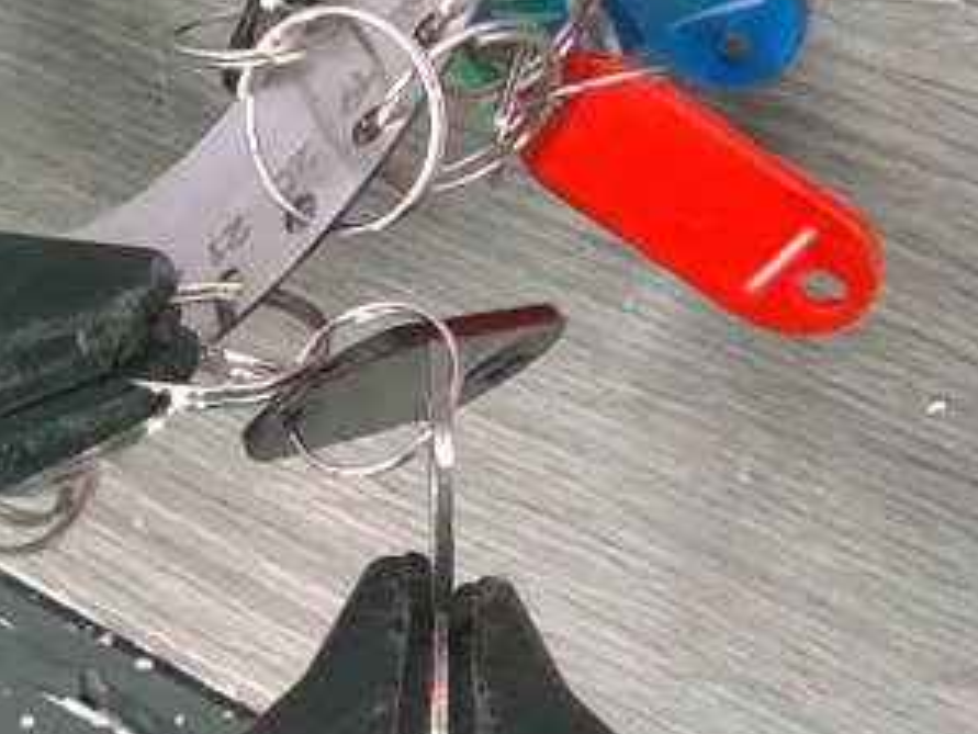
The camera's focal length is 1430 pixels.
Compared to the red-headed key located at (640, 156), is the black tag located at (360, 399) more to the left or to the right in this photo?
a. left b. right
a.
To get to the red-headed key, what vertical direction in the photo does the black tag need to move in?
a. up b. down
a.
